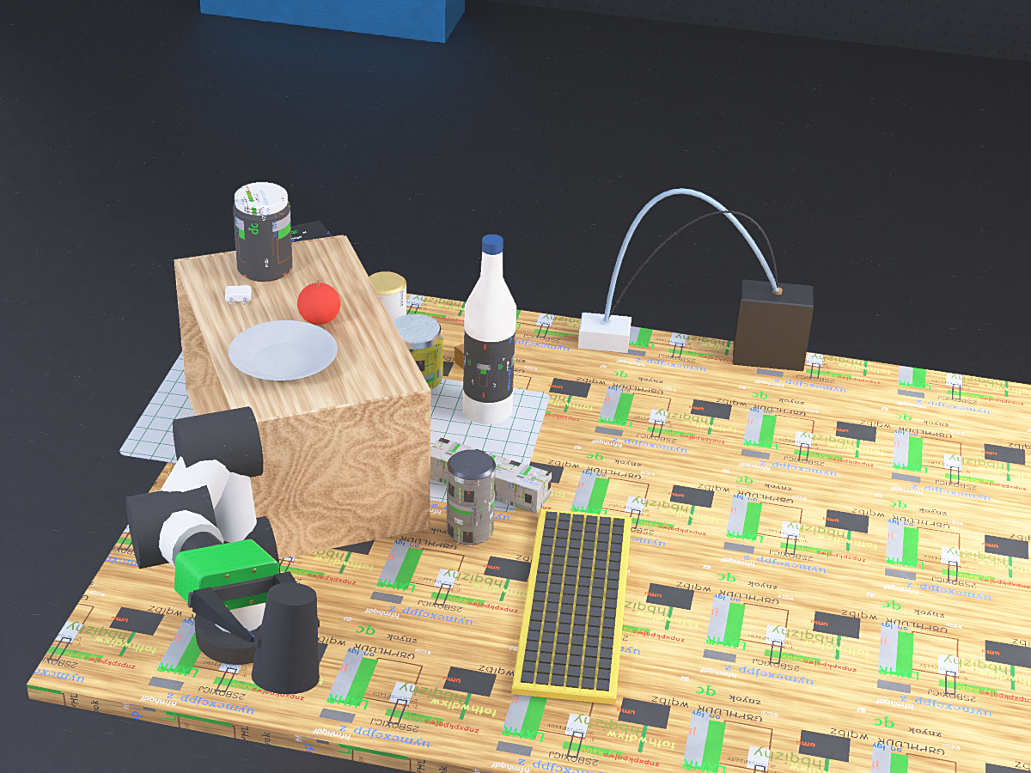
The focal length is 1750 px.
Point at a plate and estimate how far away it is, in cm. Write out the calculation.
Position in the image: (283, 349)
Endpoints: (228, 350), (336, 350)
Apparent size = 336 - 228 = 108 px
Actual size: about 14.3 cm
Distance from the camera = focal length * actual size / apparent size = 1750 * 14.3 / 108 = 231.7 cm
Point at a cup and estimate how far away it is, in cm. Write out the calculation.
Position in the image: (288, 641)
Endpoints: (285, 582), (285, 694)
Apparent size = 694 - 582 = 112 px
Actual size: about 11.9 cm
Distance from the camera = focal length * actual size / apparent size = 1750 * 11.9 / 112 = 185.9 cm
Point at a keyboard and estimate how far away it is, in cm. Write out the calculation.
Position in the image: (574, 608)
Endpoints: (526, 601), (623, 611)
Apparent size = sqrt((623 - 526)^2 + (611 - 601)^2) = 98 px
Actual size: about 12.8 cm
Distance from the camera = focal length * actual size / apparent size = 1750 * 12.8 / 98 = 228.6 cm
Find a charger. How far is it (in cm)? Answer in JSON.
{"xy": [238, 294], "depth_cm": 246.7}
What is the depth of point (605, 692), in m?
2.176
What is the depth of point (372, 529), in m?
2.409
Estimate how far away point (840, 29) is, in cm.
554.7
